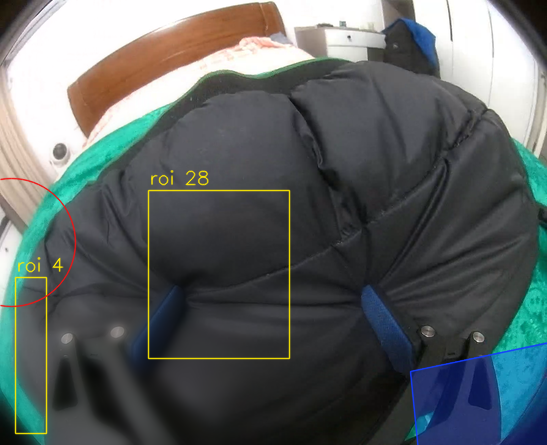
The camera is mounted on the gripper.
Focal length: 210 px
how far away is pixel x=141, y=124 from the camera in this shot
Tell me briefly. Maybe 610 mm.
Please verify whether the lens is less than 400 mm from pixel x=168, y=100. No.
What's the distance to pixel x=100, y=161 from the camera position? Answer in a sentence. It's 447 mm away.
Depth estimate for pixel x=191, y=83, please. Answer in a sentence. The depth is 1011 mm.
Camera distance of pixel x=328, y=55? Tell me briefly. Approximately 1216 mm.
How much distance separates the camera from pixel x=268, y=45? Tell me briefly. About 1187 mm.
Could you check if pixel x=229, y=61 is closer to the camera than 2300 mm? Yes.
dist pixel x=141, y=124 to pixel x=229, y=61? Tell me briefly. Roughly 950 mm in a straight line.
